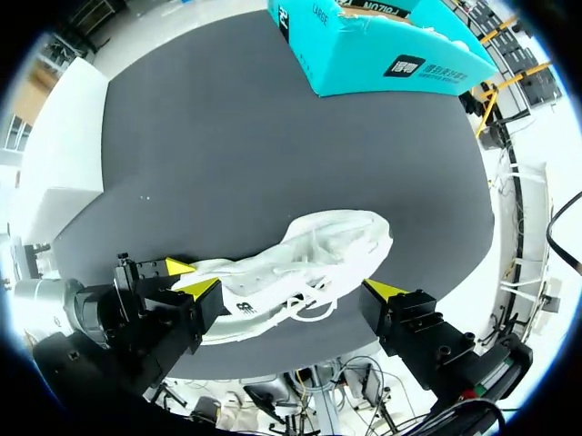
Compute the depth of point x=245, y=348 in camera coordinates. Give it in centimeters. No need to be exact.
around 25 cm

In this picture, how far from the camera is point x=197, y=96, in centimeters? No need to be exact.
around 23 cm

For the log: distance between point x=245, y=348 and point x=197, y=96, in centimeters? No need to be exact.
around 40 cm

Give me the range from the camera to point x=145, y=270. Give it in centimeters. No need to be exact.
around 18 cm

Q: distance between point x=145, y=270 and point x=174, y=88, in centimeters? No need to be exact.
around 29 cm

Give the depth of point x=324, y=201 relative to the camera. Give it in centimeters. No need to be exact.
around 25 cm

Please tell me the depth of point x=383, y=273 as seen from the camera. Give it in centimeters. No need to be exact.
around 26 cm

